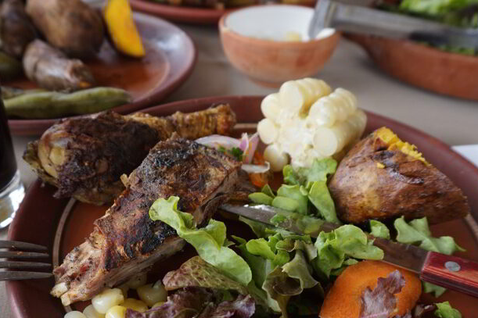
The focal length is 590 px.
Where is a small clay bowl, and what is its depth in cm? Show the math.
Pixel: (272, 45)
Endpoints: (219, 33), (332, 53)
Apparent size = √((332 - 219)² + (53 - 33)²) = 115 px
True size ≈ 8.6 cm
Distance = focal length × true size / apparent size = 590 × 8.6 / 115 = 44.1 cm
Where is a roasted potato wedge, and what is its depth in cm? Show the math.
Pixel: (392, 184)
Endpoints: (337, 171), (465, 201)
Apparent size = √((465 - 337)² + (201 - 171)²) = 131 px
True size ≈ 6.6 cm
Distance = focal length × true size / apparent size = 590 × 6.6 / 131 = 29.7 cm
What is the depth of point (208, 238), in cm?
25.7
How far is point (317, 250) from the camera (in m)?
0.263
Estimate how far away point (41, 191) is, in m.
0.316
